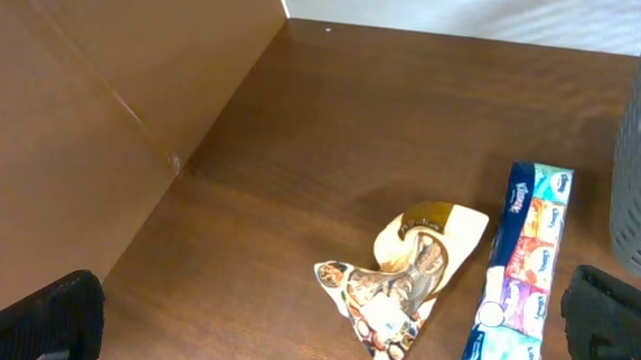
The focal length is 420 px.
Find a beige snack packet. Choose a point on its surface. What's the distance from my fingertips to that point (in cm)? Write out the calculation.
Where the fingertips would meet: at (349, 293), depth ≈ 9.5 cm
Beige snack packet: at (425, 242), depth ≈ 52.0 cm
Ahead = object depth − fingertip depth = 52.0 − 9.5 = 42.5 cm
Right of the fingertips ≈ 9.0 cm
Down from the fingertips ≈ 8.7 cm
Total distance = √(ahead² + right² + down²) = √(42.5² + 9.0² + 8.7²) = 44.3 cm
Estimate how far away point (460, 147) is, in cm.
64.5
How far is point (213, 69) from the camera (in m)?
0.75
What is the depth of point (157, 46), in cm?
63.1
